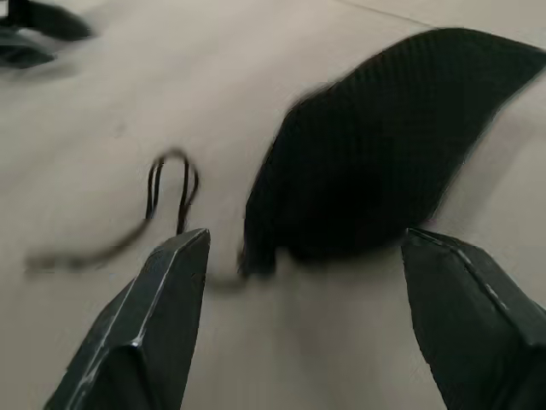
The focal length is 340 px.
Question: Now find how far the surface at (30, 43) is from the surface at (421, 68). Give it in m. Just the number.
Answer: 0.289

Question: What's the depth of the surface at (99, 326) in this frame (m)? Just the number.
Answer: 0.059

Question: At what distance from the camera does the surface at (30, 43) appear (m)? Just the number.
Answer: 0.261

Question: How big is the depth gap between the surface at (421, 68) and the surface at (452, 258) (m)? Just the number.
Answer: 0.055

Question: How far back from the lens is the surface at (449, 382) (m)? Just the number.
Answer: 0.071

Question: From this vantage point, how far off is the surface at (477, 319) (m)? Just the number.
Answer: 0.064

